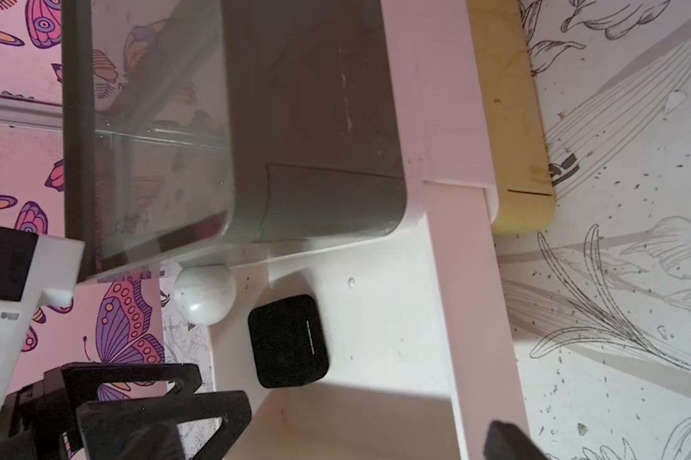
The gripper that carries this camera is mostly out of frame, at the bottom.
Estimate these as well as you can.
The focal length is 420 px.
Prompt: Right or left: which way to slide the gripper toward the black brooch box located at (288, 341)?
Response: Left

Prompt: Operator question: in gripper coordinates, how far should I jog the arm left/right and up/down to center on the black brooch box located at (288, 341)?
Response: 3.0cm left and 11.0cm down

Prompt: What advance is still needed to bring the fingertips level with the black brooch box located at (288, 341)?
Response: 15.2cm

